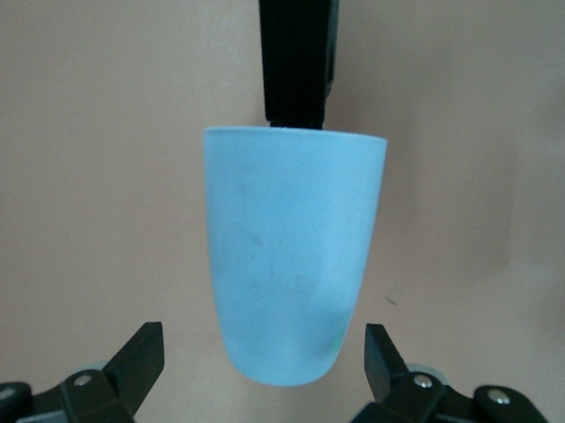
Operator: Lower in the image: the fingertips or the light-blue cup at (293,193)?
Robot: the fingertips
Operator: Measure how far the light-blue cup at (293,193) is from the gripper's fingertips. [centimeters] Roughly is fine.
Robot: 8 cm
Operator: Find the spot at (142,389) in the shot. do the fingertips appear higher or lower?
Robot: higher
